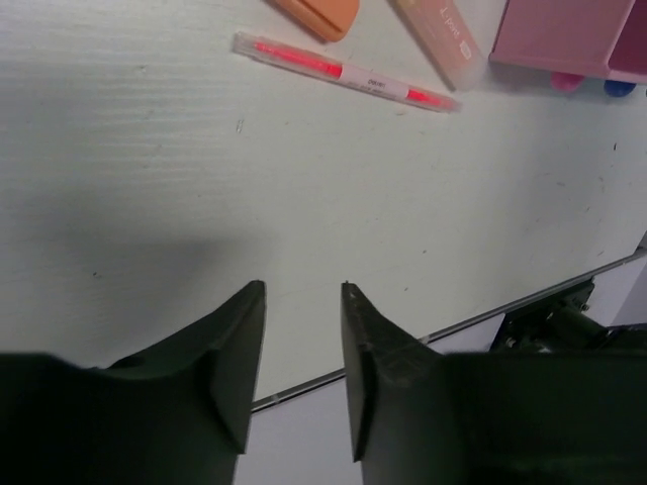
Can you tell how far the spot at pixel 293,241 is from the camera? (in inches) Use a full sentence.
From the viewpoint of this photo, the spot at pixel 293,241 is 9.6 in away.
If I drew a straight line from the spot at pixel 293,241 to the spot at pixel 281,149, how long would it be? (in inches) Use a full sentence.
The distance of the spot at pixel 293,241 from the spot at pixel 281,149 is about 2.3 in.
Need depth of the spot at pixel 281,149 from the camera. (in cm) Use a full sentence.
Relative to the camera, the spot at pixel 281,149 sits at a depth of 20.9 cm.
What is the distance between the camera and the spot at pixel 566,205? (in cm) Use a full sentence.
From where the picture was taken, the spot at pixel 566,205 is about 41.2 cm away.
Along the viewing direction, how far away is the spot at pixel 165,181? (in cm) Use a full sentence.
The spot at pixel 165,181 appears at a camera distance of 18.5 cm.
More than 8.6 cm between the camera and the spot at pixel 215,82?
yes
